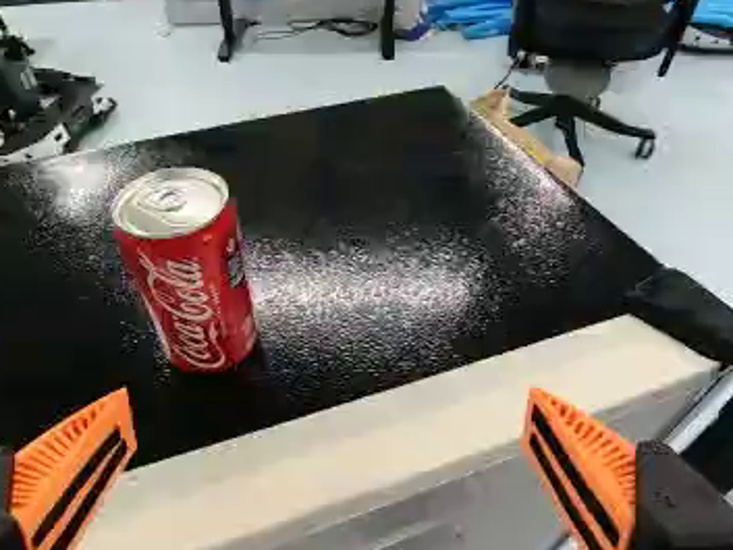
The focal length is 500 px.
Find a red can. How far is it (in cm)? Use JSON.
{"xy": [175, 218], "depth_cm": 22.3}
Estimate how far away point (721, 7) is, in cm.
257.7
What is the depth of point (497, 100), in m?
1.640
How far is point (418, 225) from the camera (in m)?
0.375
